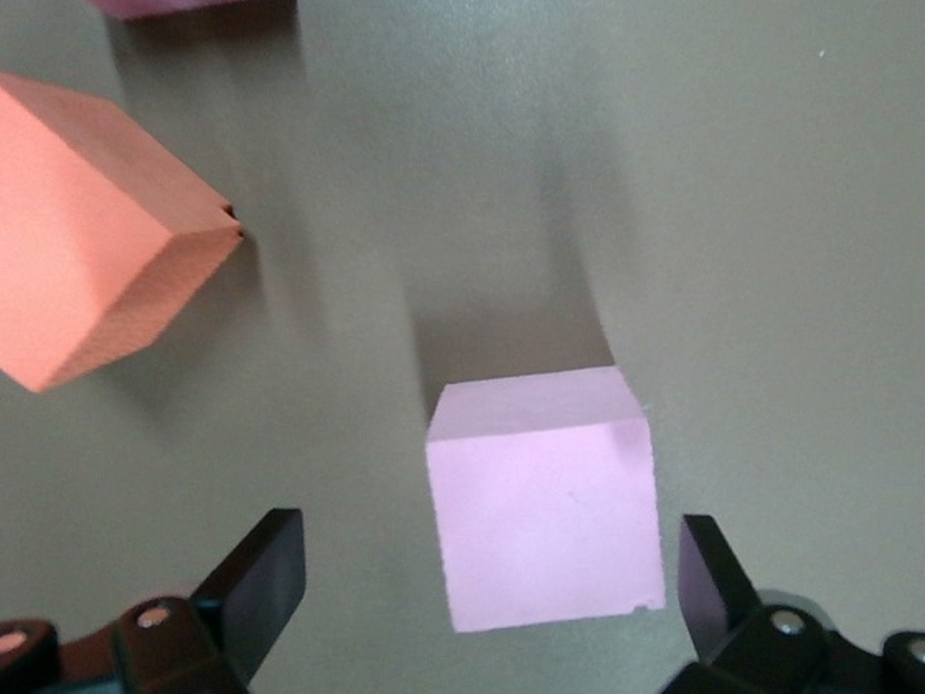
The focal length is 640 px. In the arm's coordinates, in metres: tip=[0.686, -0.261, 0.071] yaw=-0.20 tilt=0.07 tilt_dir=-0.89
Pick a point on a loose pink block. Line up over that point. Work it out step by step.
Loose pink block: pixel (544, 497)
Spot straight below the gripper: (493, 519)
Error right in the image ≈ 0.015 m
Error up in the image ≈ 0.006 m
Image right, in the arm's axes = (cos(yaw), sin(yaw)) = (cos(-0.20), sin(-0.20)) = (0.980, -0.199)
Image up, in the arm's axes = (-sin(yaw), cos(yaw)) = (0.199, 0.980)
Move = error right * image right + error up * image up = 0.015 * (0.980, -0.199) + 0.006 * (0.199, 0.980) = (0.016, 0.003) m
New position = tip + move = (0.686, -0.261) + (0.016, 0.003) = (0.702, -0.258) m
Length of the move = sqrt(0.016^2 + 0.003^2) = 0.016 m
Already lined up (within 0.02 m)? 0.016 < 0.02, so yes
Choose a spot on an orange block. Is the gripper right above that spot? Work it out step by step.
Orange block: pixel (91, 249)
Spot straight below the gripper: (493, 519)
Error right in the image ≈ -0.101 m
Error up in the image ≈ 0.077 m
Image right, in the arm's axes = (cos(yaw), sin(yaw)) = (cos(-0.20), sin(-0.20)) = (0.980, -0.199)
Image up, in the arm's axes = (-sin(yaw), cos(yaw)) = (0.199, 0.980)
Move = error right * image right + error up * image up = -0.101 * (0.980, -0.199) + 0.077 * (0.199, 0.980) = (-0.084, 0.096) m
New position = tip + move = (0.686, -0.261) + (-0.084, 0.096) = (0.602, -0.165) m
Length of the move = sqrt((-0.084)^2 + 0.096^2) = 0.128 m
Lined up (within 0.02 m)? 0.128 >= 0.02, so no
